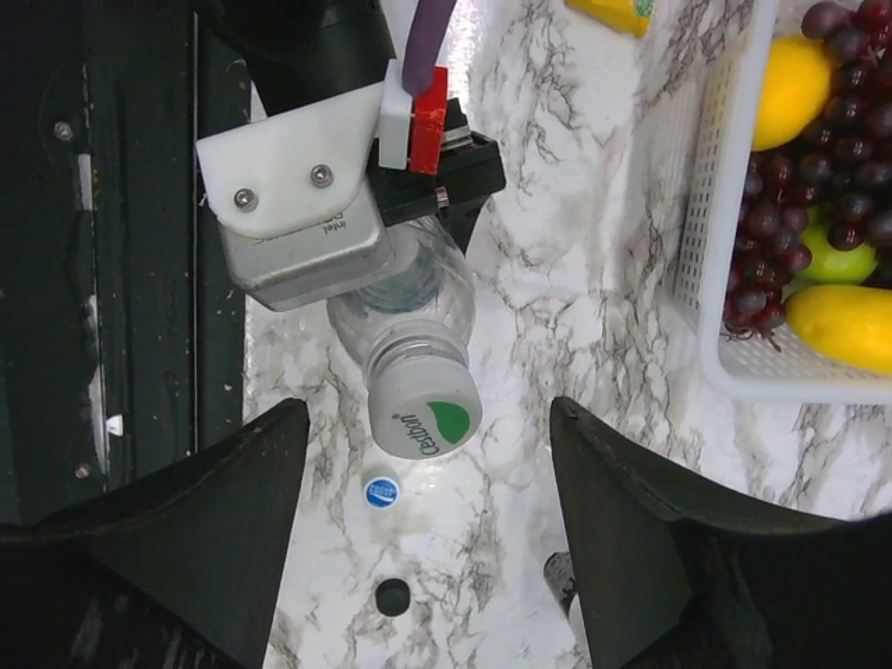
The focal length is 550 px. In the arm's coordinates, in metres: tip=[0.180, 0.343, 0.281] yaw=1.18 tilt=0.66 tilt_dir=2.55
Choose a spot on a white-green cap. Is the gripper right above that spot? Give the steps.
White-green cap: pixel (425, 409)
Spot straight below the gripper: (427, 409)
Error right in the picture ≈ 0.000 m
Error up in the picture ≈ 0.000 m
Picture right, in the arm's axes = (cos(yaw), sin(yaw)) = (cos(1.18), sin(1.18)) = (0.381, 0.925)
Picture up, in the arm's axes = (-sin(yaw), cos(yaw)) = (-0.925, 0.381)
Move = error right × picture right + error up × picture up = 0.000 × (0.381, 0.925) + 0.000 × (-0.925, 0.381) = (0.000, 0.000) m
New position = tip + move = (0.180, 0.343) + (0.000, 0.000) = (0.180, 0.343) m
Length of the move = √(0.000² + 0.000²) = 0.000 m
Lined up (within 0.02 m)? 0.000 < 0.02, so yes
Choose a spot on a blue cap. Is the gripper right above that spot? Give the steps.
Blue cap: pixel (381, 491)
Spot straight below the gripper: (427, 409)
Error right in the picture ≈ -0.009 m
Error up in the picture ≈ -0.162 m
Picture right, in the arm's axes = (cos(yaw), sin(yaw)) = (cos(1.18), sin(1.18)) = (0.381, 0.925)
Picture up, in the arm's axes = (-sin(yaw), cos(yaw)) = (-0.925, 0.381)
Move = error right × picture right + error up × picture up = -0.009 × (0.381, 0.925) + (-0.162) × (-0.925, 0.381) = (0.146, -0.070) m
New position = tip + move = (0.180, 0.343) + (0.146, -0.070) = (0.326, 0.273) m
Length of the move = √(0.146² + (-0.070)²) = 0.162 m
Lined up (within 0.02 m)? 0.162 ≥ 0.02, so no
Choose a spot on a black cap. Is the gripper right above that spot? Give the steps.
Black cap: pixel (393, 598)
Spot straight below the gripper: (427, 409)
Error right in the picture ≈ -0.003 m
Error up in the picture ≈ -0.266 m
Picture right, in the arm's axes = (cos(yaw), sin(yaw)) = (cos(1.18), sin(1.18)) = (0.381, 0.925)
Picture up, in the arm's axes = (-sin(yaw), cos(yaw)) = (-0.925, 0.381)
Move = error right × picture right + error up × picture up = -0.003 × (0.381, 0.925) + (-0.266) × (-0.925, 0.381) = (0.245, -0.104) m
New position = tip + move = (0.180, 0.343) + (0.245, -0.104) = (0.425, 0.239) m
Length of the move = √(0.245² + (-0.104)²) = 0.266 m
Lined up (within 0.02 m)? 0.266 ≥ 0.02, so no
